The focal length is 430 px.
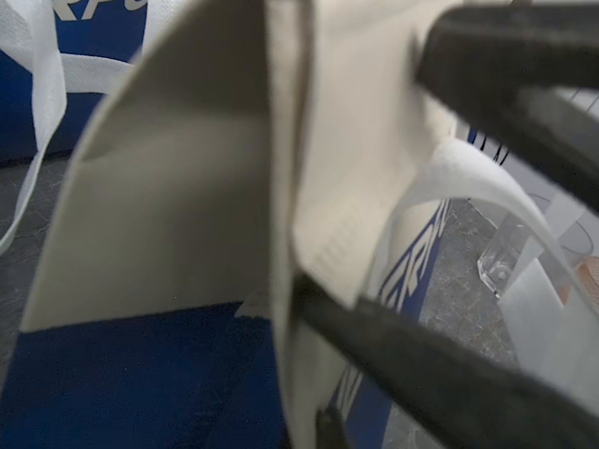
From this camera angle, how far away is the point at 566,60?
0.053 m

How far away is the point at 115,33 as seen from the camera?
28.1cm

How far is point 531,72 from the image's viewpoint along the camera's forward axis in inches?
2.27

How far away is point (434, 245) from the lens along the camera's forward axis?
0.152 metres

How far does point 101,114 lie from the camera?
6.3cm

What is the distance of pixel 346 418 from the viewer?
106 mm

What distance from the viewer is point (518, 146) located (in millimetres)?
72

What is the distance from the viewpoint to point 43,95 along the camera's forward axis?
0.153m
